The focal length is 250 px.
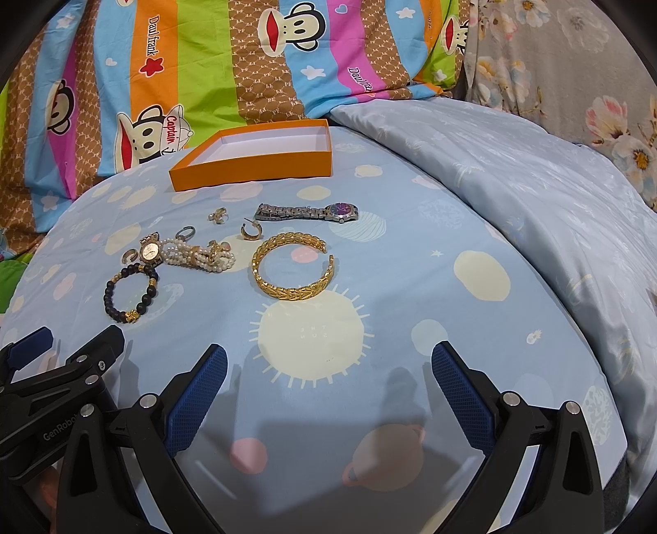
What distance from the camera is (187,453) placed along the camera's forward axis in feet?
0.297

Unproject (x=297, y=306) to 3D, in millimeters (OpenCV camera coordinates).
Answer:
(-20, 18, 156)

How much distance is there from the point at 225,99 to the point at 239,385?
0.621 meters

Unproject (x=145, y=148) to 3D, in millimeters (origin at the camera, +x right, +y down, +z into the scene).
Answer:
(-421, -293, 412)

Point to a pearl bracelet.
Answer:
(197, 257)

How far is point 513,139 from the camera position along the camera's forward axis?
1.398 ft

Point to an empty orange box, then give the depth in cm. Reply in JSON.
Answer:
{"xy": [255, 169], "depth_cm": 26.6}

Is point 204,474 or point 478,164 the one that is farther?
point 478,164

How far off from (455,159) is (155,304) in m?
0.342

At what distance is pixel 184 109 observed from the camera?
43.3 centimetres

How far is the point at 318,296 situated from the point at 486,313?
116 millimetres

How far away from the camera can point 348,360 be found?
0.432 feet

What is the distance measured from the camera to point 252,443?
100 millimetres

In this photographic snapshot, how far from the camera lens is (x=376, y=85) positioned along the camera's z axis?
1.780ft

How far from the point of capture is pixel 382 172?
29.6cm

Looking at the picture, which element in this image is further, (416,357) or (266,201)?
(266,201)

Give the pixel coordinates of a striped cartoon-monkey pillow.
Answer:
(205, 62)

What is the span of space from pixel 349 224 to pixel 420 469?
0.612 feet

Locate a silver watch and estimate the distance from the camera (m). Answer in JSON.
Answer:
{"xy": [308, 212], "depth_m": 0.219}

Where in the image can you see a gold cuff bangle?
[294,267]

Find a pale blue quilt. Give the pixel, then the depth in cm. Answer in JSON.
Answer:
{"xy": [513, 185], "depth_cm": 22.7}

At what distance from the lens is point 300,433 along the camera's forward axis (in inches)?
4.12

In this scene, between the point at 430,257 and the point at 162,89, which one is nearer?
the point at 430,257
